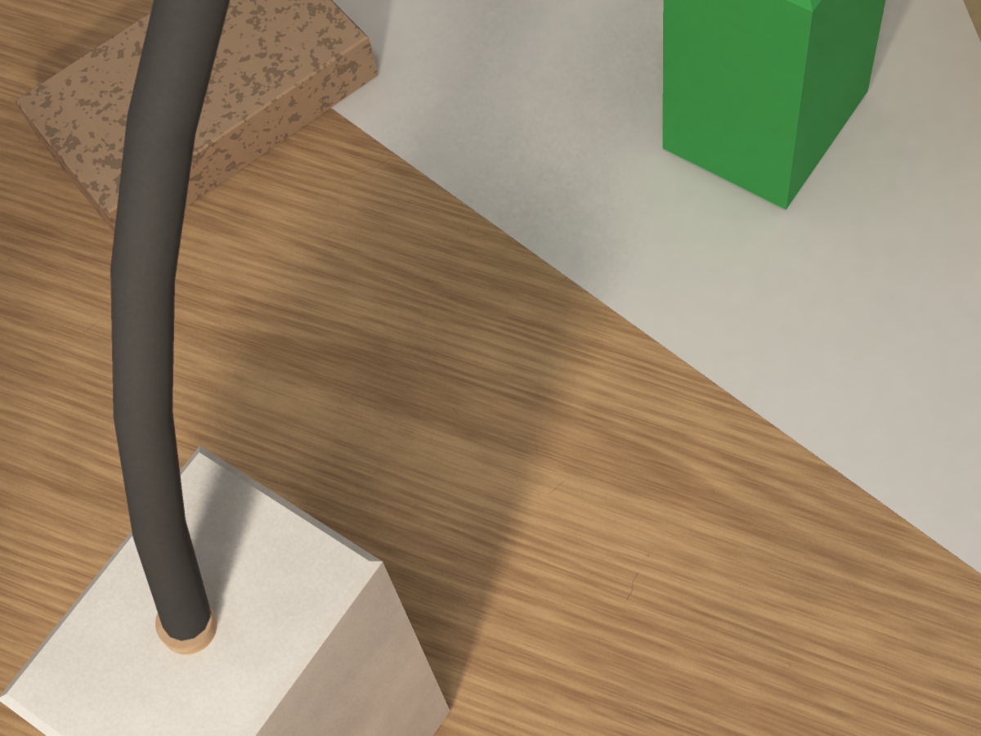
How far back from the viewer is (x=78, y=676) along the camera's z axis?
0.36m

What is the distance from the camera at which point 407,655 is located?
426mm

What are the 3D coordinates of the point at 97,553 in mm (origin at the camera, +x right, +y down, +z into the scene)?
(-130, 61, 530)

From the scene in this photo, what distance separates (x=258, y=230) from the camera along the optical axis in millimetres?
581

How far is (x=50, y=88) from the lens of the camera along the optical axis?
588mm

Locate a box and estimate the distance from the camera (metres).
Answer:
(244, 102), 0.577 metres

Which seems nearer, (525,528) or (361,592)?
(361,592)

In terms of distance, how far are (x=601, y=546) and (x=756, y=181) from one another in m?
0.14

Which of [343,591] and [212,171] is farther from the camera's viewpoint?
[212,171]

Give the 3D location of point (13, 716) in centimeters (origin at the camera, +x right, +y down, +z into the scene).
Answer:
(-15.1, 11.1, 50.8)

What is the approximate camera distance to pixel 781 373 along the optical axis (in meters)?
0.54

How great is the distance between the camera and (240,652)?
0.36 metres

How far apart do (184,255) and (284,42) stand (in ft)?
0.28

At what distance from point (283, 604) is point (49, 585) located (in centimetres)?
18.7

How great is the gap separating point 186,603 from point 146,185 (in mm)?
119

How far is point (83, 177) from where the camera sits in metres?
0.57

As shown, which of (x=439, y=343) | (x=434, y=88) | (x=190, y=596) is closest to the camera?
(x=190, y=596)

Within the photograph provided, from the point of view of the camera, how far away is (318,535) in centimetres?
37.4
